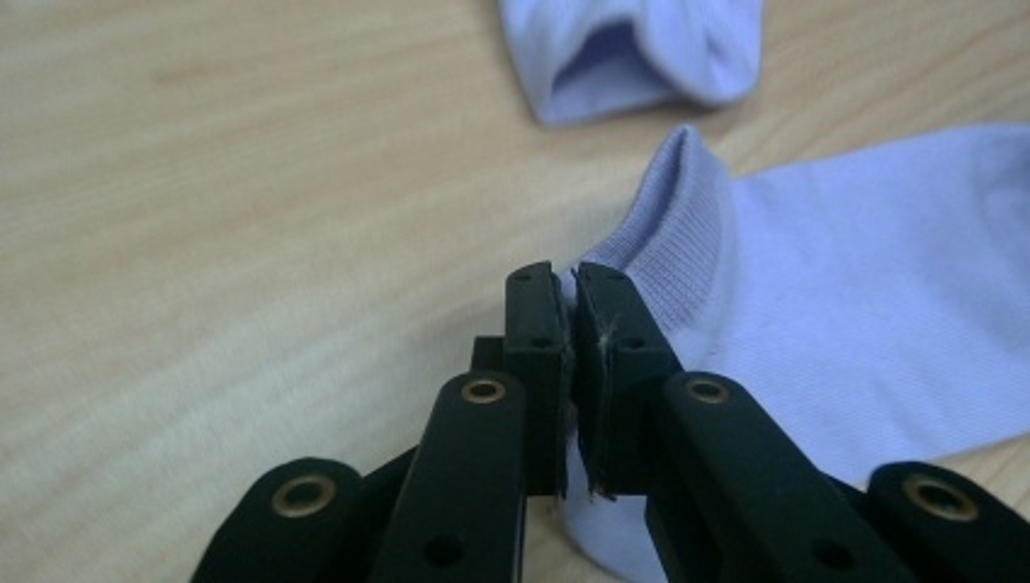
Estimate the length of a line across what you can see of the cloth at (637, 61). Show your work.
Actual size ≈ 7.5 cm
Edge pixels: (516, 61), (759, 61)
Size in the image = 759 - 516 = 243 px
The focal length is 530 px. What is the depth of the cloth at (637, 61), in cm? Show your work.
Distance from the camera = focal length · actual size / size in the image = 530 · 7.5 / 243 = 16.4 cm
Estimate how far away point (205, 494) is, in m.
0.109
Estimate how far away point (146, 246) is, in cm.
13.4
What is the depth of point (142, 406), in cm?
11.6
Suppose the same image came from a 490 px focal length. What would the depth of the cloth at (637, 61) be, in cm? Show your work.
Distance from the camera = focal length · actual size / size in the image = 490 · 7.5 / 243 = 15.1 cm
